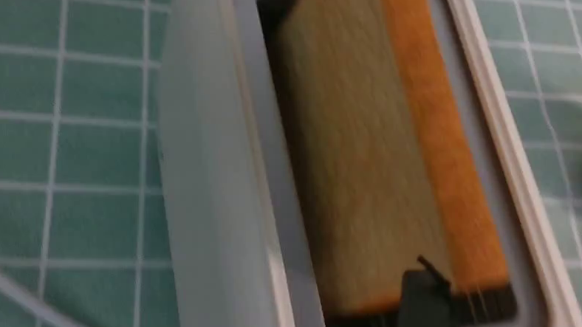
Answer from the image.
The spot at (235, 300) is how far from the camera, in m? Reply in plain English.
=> Estimated at 0.239 meters.
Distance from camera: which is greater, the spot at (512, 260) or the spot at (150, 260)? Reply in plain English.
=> It's the spot at (150, 260).
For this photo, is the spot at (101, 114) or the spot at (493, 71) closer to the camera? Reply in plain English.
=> The spot at (493, 71).
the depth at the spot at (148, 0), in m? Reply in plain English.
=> That's 0.443 meters.
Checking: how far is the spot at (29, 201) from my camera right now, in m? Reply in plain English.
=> About 0.374 meters from the camera.
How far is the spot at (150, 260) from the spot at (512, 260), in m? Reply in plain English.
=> approx 0.206 meters
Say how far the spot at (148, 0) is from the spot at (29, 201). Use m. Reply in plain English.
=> Roughly 0.155 meters.
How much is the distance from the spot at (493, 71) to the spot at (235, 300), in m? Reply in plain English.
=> They're about 0.146 meters apart.
